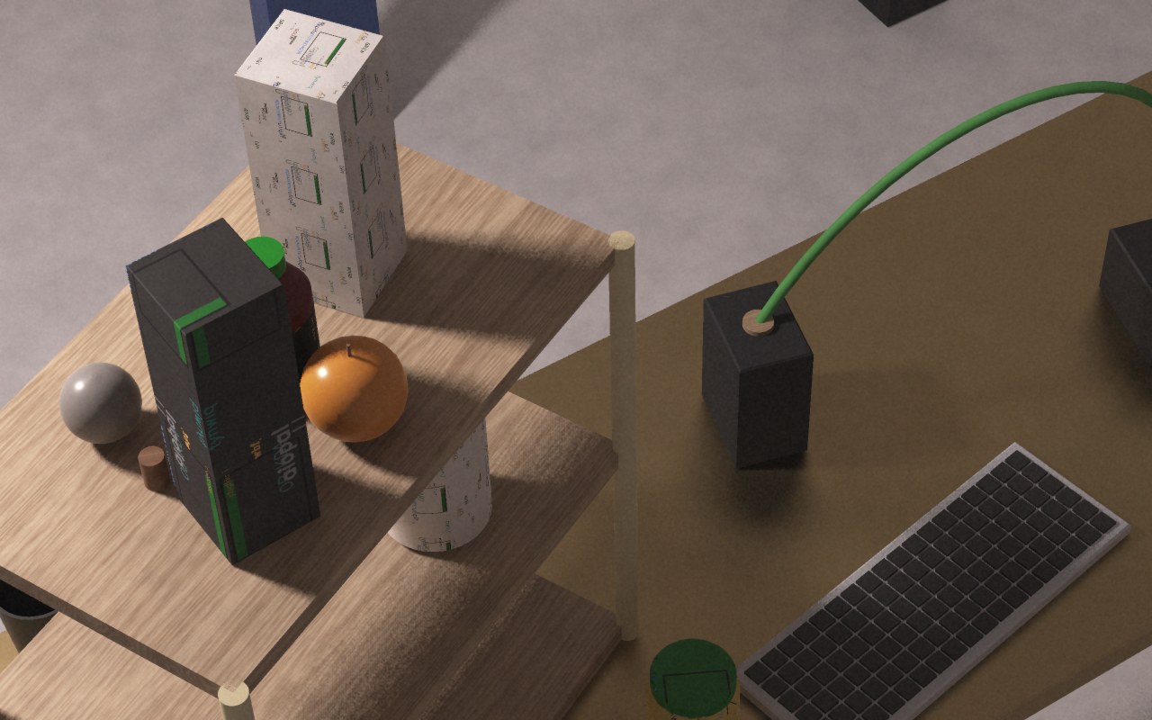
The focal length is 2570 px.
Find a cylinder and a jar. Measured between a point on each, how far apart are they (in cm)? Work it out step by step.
Cylinder: at (154, 468), depth ≈ 164.6 cm
Jar: at (692, 683), depth ≈ 199.6 cm
Difference in the image plane ≈ 40.3 cm
Depth difference = 199.6 - 164.6 = 35.0 cm
Distance = √(difference in the image plane² + depth difference²) = √(40.3² + 35.0²) = 53.4 cm
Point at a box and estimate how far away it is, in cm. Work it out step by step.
Location: (325, 156)
Opposite edges: (250, 171), (397, 155)
Span in the image = √((397 - 250)² + (171 - 155)²) = 148 px
Physical span ≈ 10.0 cm
Depth = focal length · physical span / span in the image = 2570 · 10.0 / 148 = 173.6 cm
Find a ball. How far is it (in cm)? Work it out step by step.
Location: (100, 402)
Opposite edges: (59, 402), (141, 402)
Span in the image = 141 - 59 = 82 px
Physical span ≈ 5.2 cm
Depth = focal length · physical span / span in the image = 2570 · 5.2 / 82 = 163.0 cm
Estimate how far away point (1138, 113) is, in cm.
255.8
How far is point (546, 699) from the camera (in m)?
2.089
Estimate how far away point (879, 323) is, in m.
2.379
